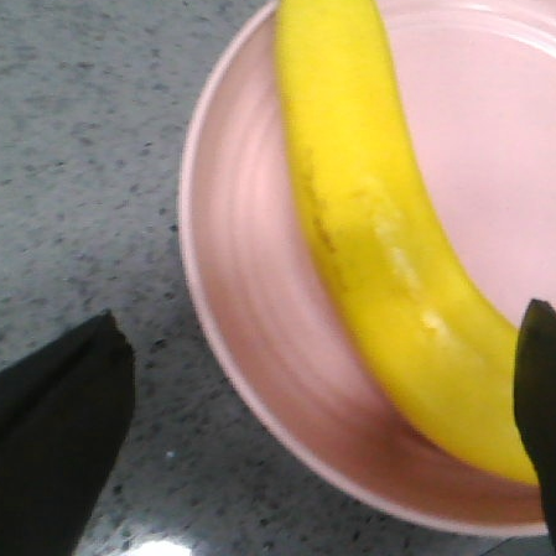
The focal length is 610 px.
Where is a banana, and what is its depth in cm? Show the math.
Pixel: (365, 209)
Opposite edges: (316, 266), (435, 215)
Span in pixels = sqrt((435 - 316)^2 + (266 - 215)^2) = 129 px
Real span ≈ 3.7 cm
Depth = focal length * real span / span in pixels = 610 * 3.7 / 129 = 17.5 cm
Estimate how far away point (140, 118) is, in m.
0.213
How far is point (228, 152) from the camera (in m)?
0.197
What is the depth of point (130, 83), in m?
0.217
